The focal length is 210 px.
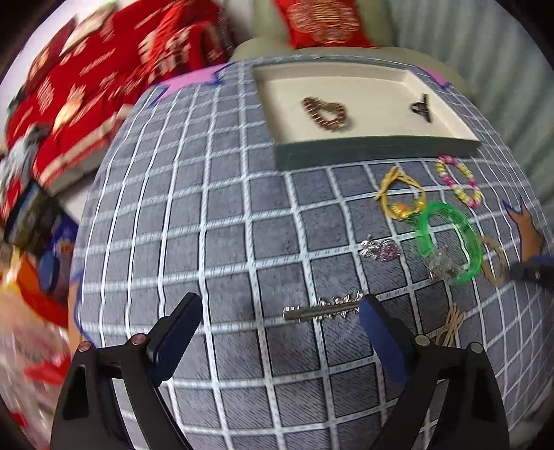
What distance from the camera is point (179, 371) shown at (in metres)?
0.126

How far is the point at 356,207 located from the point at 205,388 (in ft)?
0.613

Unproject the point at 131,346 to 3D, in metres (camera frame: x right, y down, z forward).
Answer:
(-0.058, 0.043, 0.061)

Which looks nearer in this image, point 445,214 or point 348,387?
point 348,387

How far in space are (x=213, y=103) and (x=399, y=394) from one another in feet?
1.282

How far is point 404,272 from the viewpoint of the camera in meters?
0.145

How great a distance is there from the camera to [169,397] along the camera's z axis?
0.116m

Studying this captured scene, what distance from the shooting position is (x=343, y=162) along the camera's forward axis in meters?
0.190

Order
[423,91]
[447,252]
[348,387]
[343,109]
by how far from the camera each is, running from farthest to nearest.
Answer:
1. [423,91]
2. [343,109]
3. [447,252]
4. [348,387]

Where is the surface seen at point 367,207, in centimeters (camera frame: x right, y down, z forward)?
(7.5, -2.5, 17.0)

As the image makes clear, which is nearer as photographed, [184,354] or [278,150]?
[184,354]

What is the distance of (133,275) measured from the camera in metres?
0.158

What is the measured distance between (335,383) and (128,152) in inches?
13.95

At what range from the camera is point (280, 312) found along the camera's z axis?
142 millimetres

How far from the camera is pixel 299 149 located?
0.548 ft

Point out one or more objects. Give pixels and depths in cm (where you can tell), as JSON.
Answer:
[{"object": "small silver charm", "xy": [379, 248], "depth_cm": 15.5}, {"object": "brown bead bracelet", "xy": [325, 113]}, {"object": "tray", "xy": [377, 147], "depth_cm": 17.5}, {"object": "silver hair clip", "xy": [322, 309], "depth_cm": 14.0}, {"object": "green bangle", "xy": [450, 239]}, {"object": "grey checked cloth", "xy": [208, 215], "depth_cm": 17.7}]

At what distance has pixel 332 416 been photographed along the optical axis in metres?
0.107

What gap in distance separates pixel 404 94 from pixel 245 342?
406 millimetres
